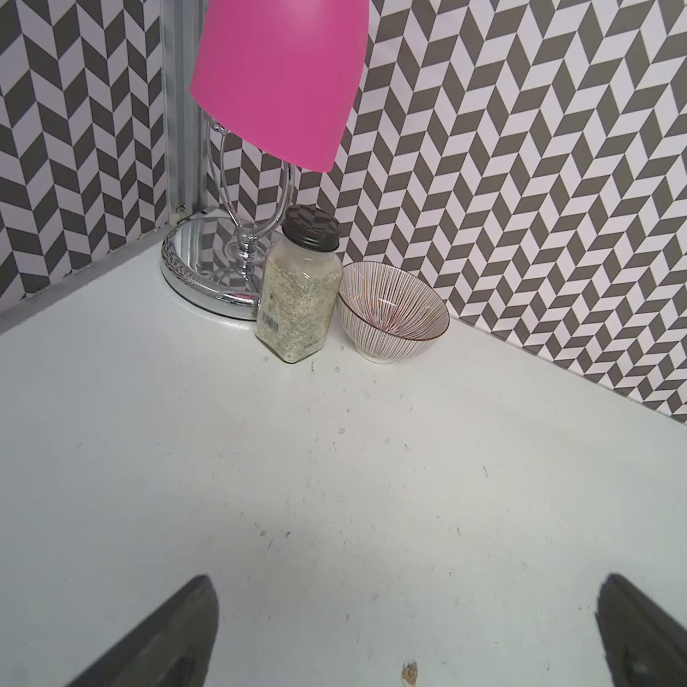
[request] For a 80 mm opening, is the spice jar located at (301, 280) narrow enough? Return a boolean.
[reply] True
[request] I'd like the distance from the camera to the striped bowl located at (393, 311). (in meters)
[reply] Roughly 0.414 m
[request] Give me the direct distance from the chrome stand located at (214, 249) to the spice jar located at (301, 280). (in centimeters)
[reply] Roughly 16.2 cm
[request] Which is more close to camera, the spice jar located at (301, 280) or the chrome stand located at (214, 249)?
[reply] The spice jar
